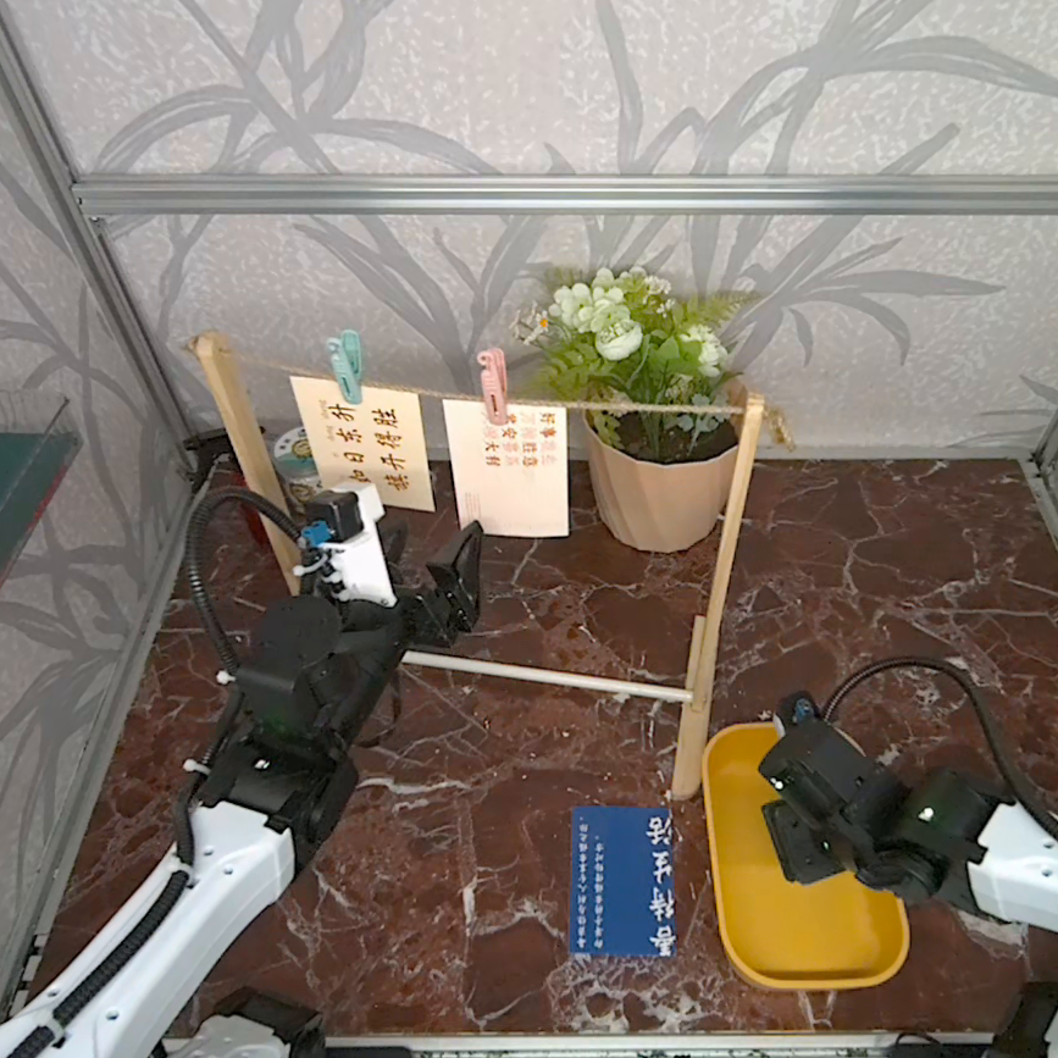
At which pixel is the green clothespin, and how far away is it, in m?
(348, 359), 0.649 m
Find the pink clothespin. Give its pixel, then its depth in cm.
(496, 376), 63.6 cm
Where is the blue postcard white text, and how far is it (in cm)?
(622, 859), 87.9 cm
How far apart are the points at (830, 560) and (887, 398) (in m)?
0.258
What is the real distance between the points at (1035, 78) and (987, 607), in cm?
57.3
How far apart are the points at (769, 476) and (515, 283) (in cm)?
41.5
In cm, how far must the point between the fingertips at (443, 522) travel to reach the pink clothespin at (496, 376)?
16.1
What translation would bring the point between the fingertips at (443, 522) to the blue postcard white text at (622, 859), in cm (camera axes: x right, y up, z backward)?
15.5, -32.8, -13.1
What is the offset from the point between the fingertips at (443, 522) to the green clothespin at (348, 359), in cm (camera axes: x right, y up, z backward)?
-5.4, 11.7, 9.9
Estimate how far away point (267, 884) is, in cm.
54.9
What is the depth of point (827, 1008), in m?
0.798
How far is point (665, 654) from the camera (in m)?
1.027
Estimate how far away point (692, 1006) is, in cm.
79.8
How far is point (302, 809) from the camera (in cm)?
56.6
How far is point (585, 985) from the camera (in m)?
0.809
